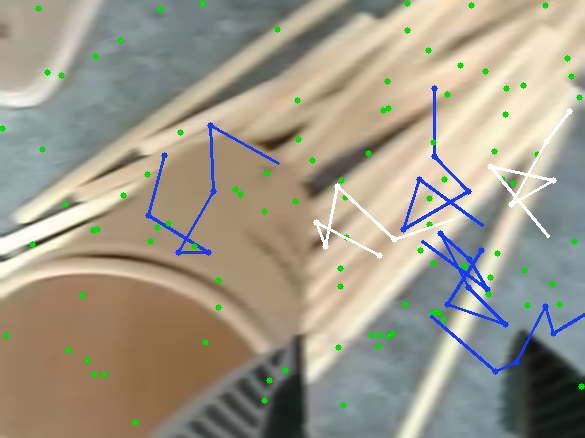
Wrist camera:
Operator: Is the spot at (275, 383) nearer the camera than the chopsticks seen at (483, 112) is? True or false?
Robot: True
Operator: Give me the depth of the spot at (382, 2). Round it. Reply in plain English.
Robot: Roughly 9 inches from the viewpoint.
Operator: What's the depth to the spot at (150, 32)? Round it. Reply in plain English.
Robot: Somewhere near 9 inches.
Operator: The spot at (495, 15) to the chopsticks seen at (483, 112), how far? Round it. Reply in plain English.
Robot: Looks like 1 inch.
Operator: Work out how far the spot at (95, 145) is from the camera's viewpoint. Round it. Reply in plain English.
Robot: Depth: 10 inches.
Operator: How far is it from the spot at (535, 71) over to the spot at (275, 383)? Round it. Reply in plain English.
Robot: ~6 inches
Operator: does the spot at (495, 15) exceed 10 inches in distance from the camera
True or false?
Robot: False
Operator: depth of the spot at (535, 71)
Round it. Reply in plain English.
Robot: 8 inches from the camera.
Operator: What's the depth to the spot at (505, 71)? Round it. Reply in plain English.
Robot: 8 inches.
